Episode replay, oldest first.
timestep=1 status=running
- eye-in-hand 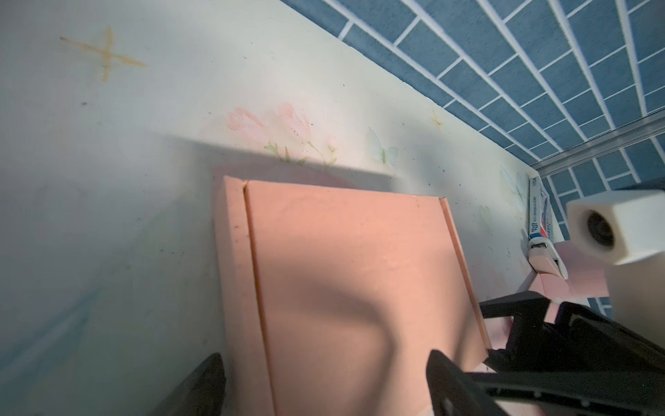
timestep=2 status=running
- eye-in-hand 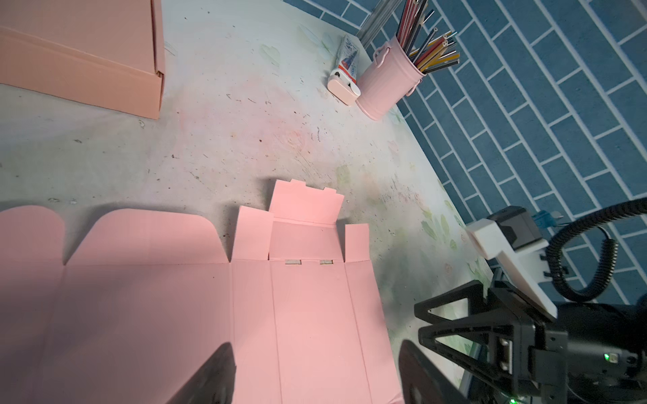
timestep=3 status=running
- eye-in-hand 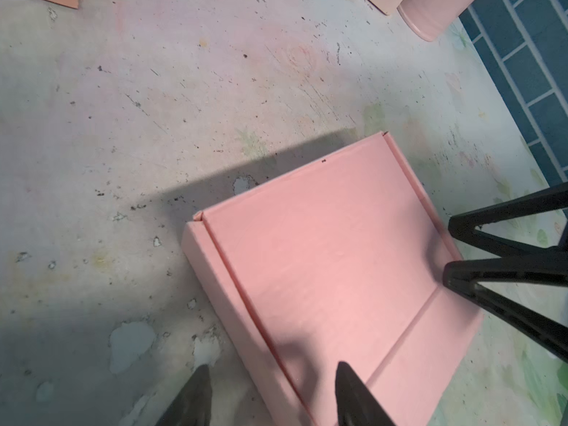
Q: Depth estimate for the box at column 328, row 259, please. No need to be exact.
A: approx. 12 centimetres
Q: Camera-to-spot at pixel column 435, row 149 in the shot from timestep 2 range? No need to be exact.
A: approx. 66 centimetres
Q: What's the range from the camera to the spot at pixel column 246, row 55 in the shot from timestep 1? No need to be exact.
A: approx. 17 centimetres
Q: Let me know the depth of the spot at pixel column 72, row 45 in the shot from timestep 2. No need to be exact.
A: approx. 16 centimetres
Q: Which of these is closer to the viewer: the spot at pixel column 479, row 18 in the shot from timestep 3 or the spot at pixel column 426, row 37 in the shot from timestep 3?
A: the spot at pixel column 426, row 37 in the shot from timestep 3
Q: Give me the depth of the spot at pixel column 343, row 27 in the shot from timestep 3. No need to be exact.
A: approx. 29 centimetres
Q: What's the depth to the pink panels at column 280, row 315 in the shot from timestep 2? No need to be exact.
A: approx. 21 centimetres
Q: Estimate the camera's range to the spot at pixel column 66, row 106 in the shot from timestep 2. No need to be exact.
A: approx. 18 centimetres
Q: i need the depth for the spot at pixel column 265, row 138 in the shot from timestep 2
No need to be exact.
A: approx. 29 centimetres
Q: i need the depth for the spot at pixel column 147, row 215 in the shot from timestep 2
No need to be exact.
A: approx. 18 centimetres
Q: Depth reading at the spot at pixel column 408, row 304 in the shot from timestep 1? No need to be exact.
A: approx. 12 centimetres
